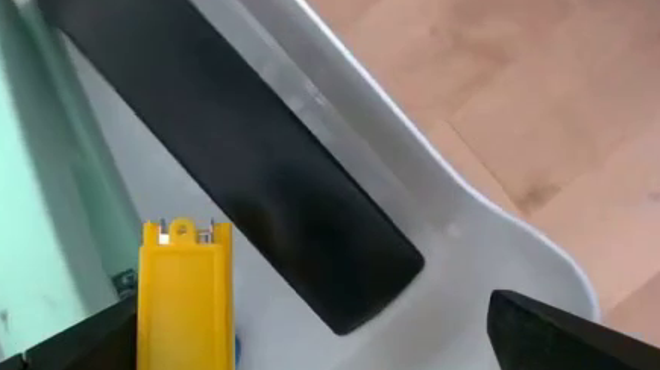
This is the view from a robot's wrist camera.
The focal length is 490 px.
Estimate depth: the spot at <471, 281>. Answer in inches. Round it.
about 7in
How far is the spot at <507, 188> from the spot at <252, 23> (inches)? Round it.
about 4in
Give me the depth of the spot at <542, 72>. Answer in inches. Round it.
about 7in
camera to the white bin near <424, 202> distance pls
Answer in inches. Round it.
about 7in
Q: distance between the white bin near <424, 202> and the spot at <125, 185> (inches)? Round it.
about 4in
